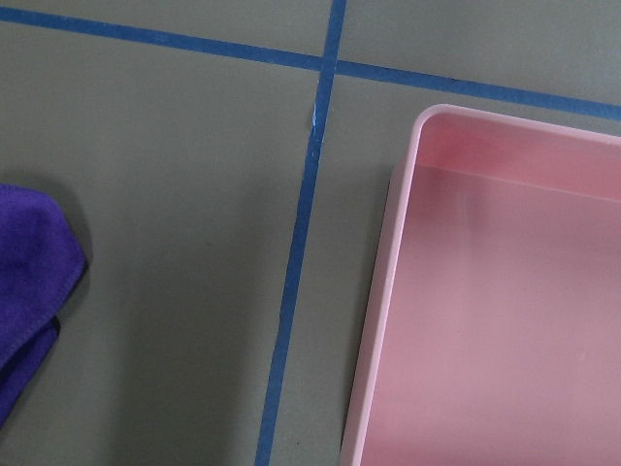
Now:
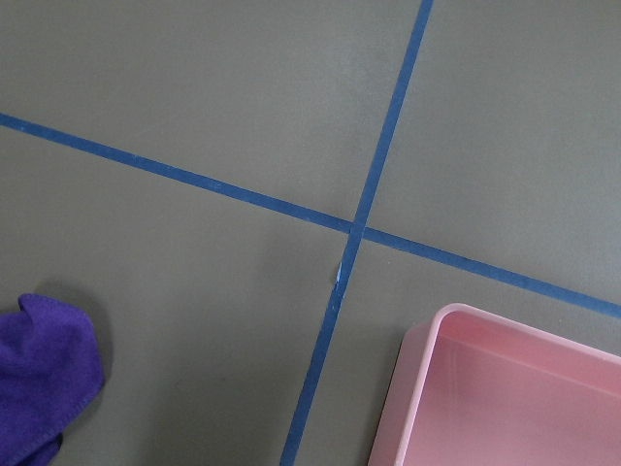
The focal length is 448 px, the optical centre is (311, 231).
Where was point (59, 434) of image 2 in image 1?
[53, 319]
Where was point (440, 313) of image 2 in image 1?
[419, 119]
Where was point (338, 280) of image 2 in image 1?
[314, 123]
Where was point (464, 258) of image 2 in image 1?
[450, 80]
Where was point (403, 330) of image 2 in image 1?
[389, 168]
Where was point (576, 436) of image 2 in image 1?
[581, 248]
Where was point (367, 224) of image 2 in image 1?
[338, 57]
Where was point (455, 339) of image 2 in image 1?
[447, 168]
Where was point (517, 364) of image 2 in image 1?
[515, 184]
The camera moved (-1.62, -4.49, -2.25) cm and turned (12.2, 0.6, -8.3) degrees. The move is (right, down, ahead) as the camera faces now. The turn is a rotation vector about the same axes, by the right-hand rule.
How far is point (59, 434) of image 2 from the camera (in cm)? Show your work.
Same point in image 1: (53, 319)
Lens distortion: small
Corrected for the turn = (53, 319) rotated by (-12.2, -0.6, 8.3) degrees = (13, 382)
Disparity in y = 382 - 434 = -52 px
Pixels from centre = 382 - 231 = 151 px
Depth = (focal length * move down - pixels from centre * move ahead) / disparity = (448 * (-4.49) - 151 * (-2.25)) / (-52) = (-2011.52 - (-339.75)) / (-52) = -1671.77 / (-52) = 32.1 cm
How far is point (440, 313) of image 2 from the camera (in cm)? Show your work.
Same point in image 1: (419, 119)
Lens distortion: small
Corrected for the turn = (419, 119) rotated by (-12.2, -0.6, 8.3) degrees = (419, 232)
Disparity in y = 232 - 313 = -81 px
Pixels from centre = 232 - 231 = 1 px
Depth = (focal length * move down - pixels from centre * move ahead) / disparity = (448 * (-4.49) - 1 * (-2.25)) / (-81) = (-2011.52 - (-2.25)) / (-81) = -2009.27 / (-81) = 24.8 cm
